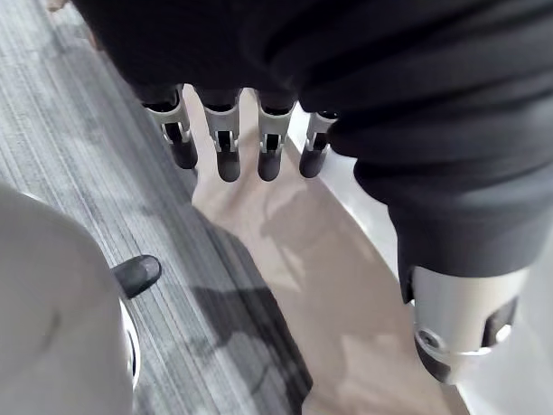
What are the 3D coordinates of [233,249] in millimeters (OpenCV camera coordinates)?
(-97, 94, 614)

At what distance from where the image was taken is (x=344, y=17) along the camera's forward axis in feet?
0.146

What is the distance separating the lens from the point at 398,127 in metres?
0.050

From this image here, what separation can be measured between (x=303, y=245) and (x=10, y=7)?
2.930ft

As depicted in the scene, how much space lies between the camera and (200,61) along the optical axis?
7.3cm

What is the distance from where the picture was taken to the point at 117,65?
0.086m

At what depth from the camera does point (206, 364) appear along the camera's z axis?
0.533 meters

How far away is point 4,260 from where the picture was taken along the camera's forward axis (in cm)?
17.1

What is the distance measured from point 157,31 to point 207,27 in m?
0.013

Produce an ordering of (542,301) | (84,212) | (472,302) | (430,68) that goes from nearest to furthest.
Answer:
(430,68), (472,302), (542,301), (84,212)

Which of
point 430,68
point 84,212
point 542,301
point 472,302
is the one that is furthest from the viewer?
point 84,212

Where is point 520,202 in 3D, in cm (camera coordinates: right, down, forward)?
(4.5, -0.1, 4.9)

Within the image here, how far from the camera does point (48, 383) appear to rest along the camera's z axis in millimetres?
171

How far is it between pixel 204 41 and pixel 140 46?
0.77 inches

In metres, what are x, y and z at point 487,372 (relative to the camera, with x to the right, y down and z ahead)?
(0.134, 0.105, 0.167)

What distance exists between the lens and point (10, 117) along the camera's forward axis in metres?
0.569

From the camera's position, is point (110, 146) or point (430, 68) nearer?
point (430, 68)

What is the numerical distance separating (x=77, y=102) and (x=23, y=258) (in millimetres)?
571

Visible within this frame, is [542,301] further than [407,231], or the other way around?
[542,301]

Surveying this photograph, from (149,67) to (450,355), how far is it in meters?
0.120

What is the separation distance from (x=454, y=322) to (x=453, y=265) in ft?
0.062

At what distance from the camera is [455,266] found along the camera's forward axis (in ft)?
0.200

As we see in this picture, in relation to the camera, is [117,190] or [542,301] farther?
[117,190]
